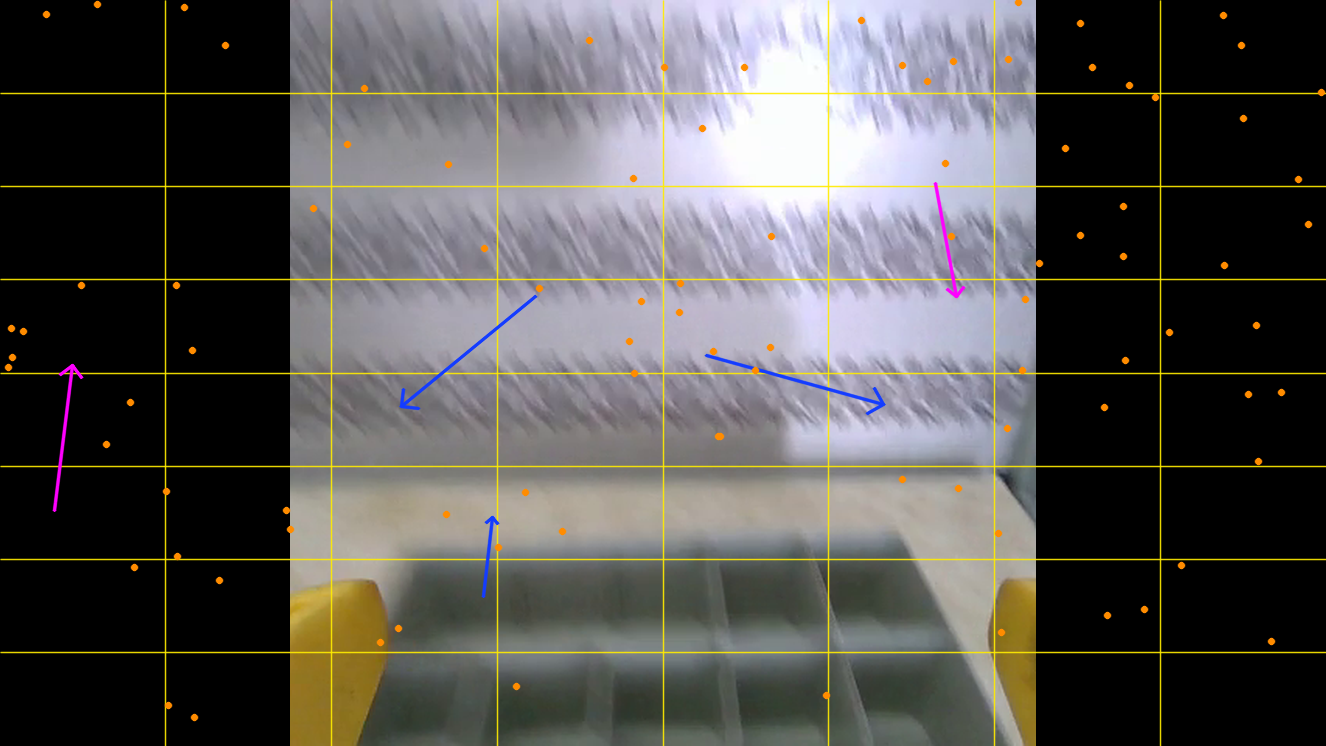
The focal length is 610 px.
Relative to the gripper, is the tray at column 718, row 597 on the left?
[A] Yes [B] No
B
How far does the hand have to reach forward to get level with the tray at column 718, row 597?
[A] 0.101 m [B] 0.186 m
B
